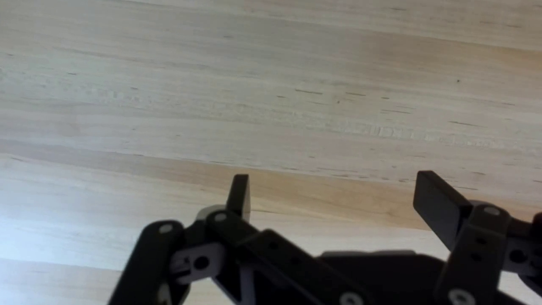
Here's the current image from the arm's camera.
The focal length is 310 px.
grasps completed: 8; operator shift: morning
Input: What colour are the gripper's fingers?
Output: The gripper's fingers are black.
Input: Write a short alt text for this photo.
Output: Open robot gripper above a bare wooden surface
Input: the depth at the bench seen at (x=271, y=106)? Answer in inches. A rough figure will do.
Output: I'd say 8 inches.
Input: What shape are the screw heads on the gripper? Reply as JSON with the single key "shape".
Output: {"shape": "round"}
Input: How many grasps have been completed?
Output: 8 grasps have been completed.
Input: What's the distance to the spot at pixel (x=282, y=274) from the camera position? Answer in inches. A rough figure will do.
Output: About 3 inches.
